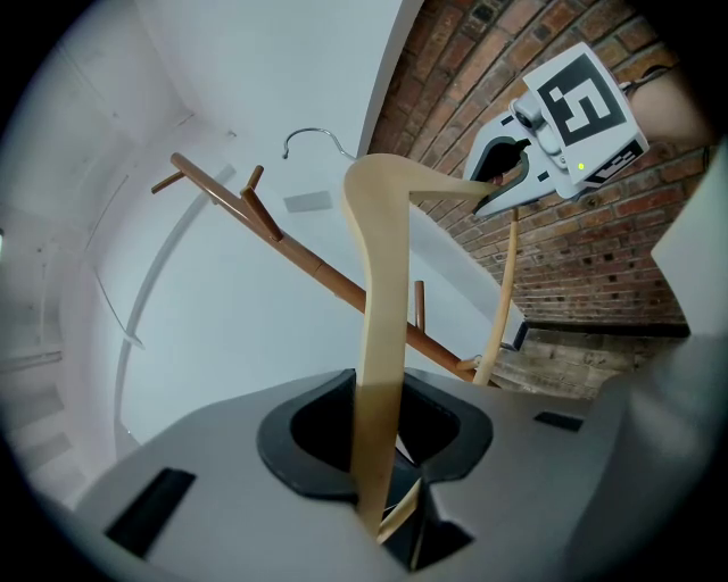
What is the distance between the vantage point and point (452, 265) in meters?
0.796

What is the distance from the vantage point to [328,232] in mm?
804

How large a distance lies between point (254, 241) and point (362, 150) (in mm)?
624

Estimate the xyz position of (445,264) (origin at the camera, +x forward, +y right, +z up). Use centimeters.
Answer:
(79.0, 39.2, 12.2)

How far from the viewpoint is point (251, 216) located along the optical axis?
236 mm

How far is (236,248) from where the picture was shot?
2.321 ft

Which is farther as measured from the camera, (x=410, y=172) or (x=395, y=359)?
(x=410, y=172)

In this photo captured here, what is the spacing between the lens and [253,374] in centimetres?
68.3

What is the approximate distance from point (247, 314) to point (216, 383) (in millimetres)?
413

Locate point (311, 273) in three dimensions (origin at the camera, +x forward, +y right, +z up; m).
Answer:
(0.256, -0.083, 0.024)

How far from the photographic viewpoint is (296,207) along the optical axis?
74.9 cm

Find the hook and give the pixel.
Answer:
(313, 130)

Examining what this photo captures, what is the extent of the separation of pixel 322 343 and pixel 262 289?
378 millimetres

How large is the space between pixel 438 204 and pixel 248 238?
885mm

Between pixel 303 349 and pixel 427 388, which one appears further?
pixel 303 349

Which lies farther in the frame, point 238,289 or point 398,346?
point 238,289

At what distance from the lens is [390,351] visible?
0.293 ft

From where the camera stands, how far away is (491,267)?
751mm
